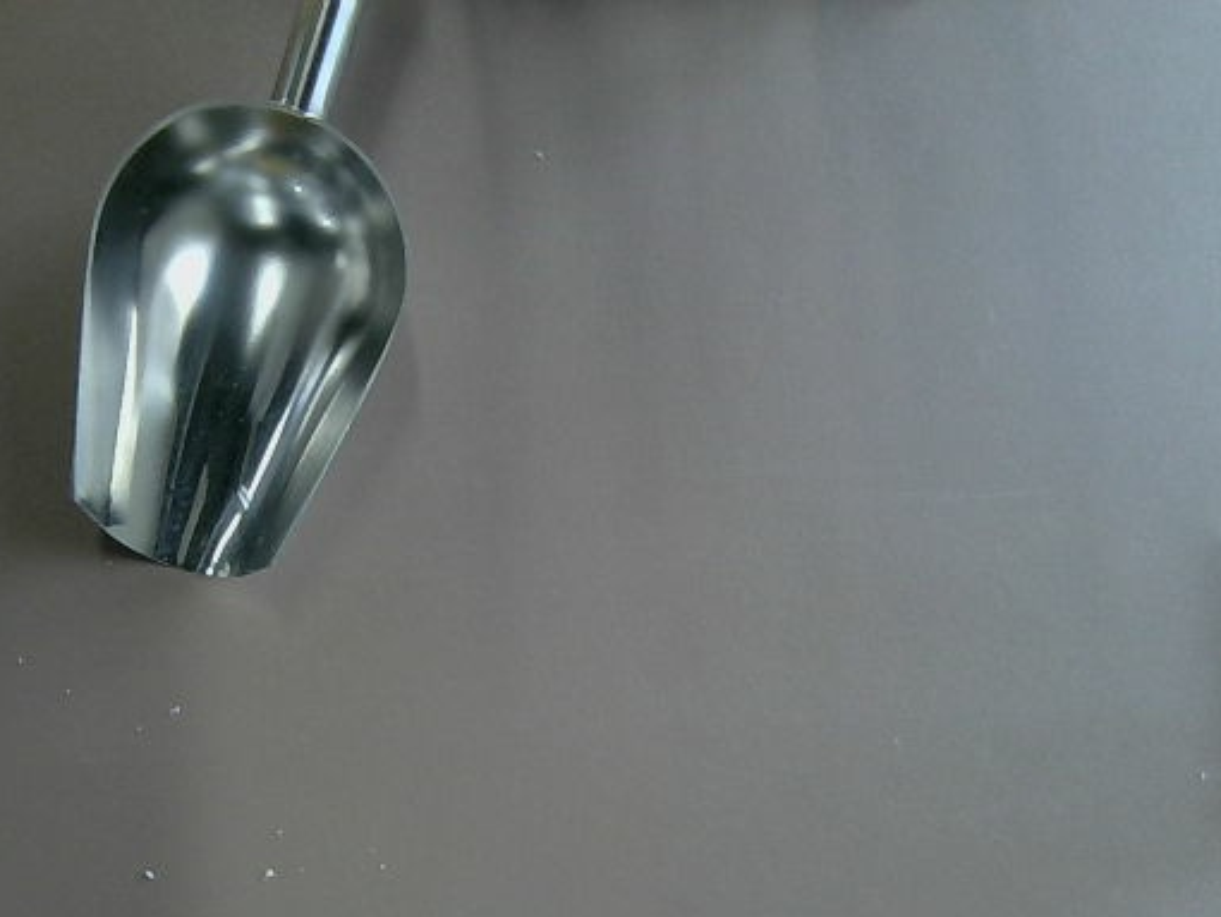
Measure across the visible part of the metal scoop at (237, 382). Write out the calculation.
Physical span ~ 14.3 cm
Edges: (224, 572), (256, 109)
Span in pixels = sqrt((256 - 224)**2 + (572 - 109)**2) = 464 px
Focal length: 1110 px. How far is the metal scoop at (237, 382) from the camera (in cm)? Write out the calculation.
Depth = focal length * physical span / span in pixels = 1110 * 14.3 / 464 = 34.2 cm
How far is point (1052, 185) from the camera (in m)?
0.402
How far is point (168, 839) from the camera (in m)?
0.373
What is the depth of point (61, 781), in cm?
37.1
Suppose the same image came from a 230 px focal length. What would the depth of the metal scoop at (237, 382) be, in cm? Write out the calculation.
Depth = focal length * physical span / span in pixels = 230 * 14.3 / 464 = 7.1 cm
